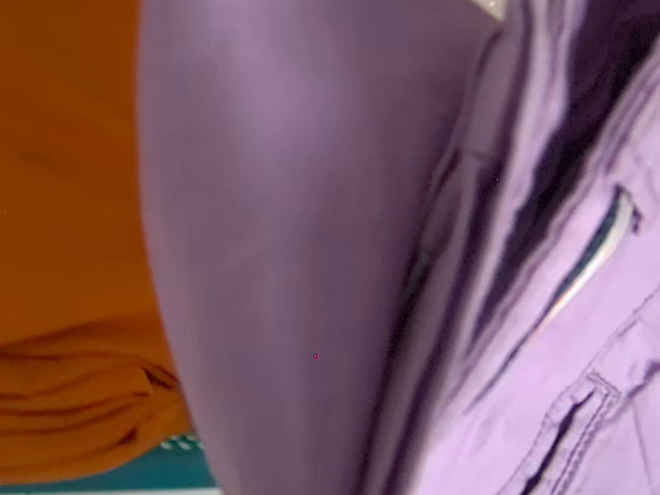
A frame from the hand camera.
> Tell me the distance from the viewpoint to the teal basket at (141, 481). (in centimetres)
25.3 cm from the camera.
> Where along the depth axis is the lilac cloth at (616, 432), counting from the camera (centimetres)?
Looks like 15.6 cm.
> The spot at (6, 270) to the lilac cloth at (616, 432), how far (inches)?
Looks like 8.5 in.
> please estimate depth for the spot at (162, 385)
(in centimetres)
It's 25.4 cm away.
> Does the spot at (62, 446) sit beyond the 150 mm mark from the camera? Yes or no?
Yes.
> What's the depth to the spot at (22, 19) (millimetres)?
233 mm, roughly.
